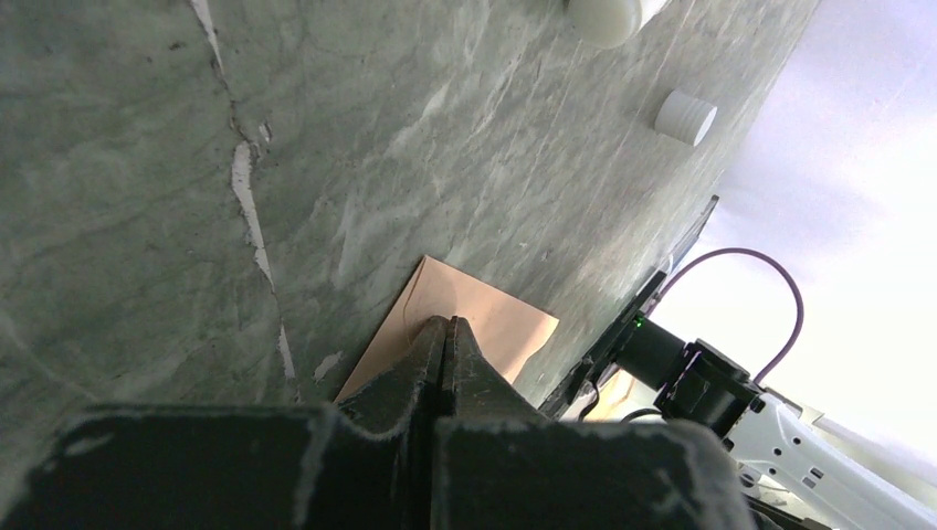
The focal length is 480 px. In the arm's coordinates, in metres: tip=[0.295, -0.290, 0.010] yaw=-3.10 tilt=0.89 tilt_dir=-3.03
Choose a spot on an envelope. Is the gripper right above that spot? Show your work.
Envelope: pixel (512, 328)
Spot straight below the gripper: (439, 317)
Gap right in the image ~ 0.045 m
Gap up in the image ~ -0.053 m
Image right, in the arm's axes = (cos(yaw), sin(yaw)) = (cos(-3.10), sin(-3.10)) = (-0.999, -0.042)
Image up, in the arm's axes = (-sin(yaw), cos(yaw)) = (0.042, -0.999)
Move = gap right * image right + gap up * image up = 0.045 * (-0.999, -0.042) + (-0.053) * (0.042, -0.999) = (-0.047, 0.051) m
Goal = tip + move = (0.295, -0.290) + (-0.047, 0.051) = (0.248, -0.239) m
Length of the move = sqrt((-0.047)**2 + 0.051**2) = 0.069 m
Lined up (within 0.02 m)? 0.069 >= 0.02, so no
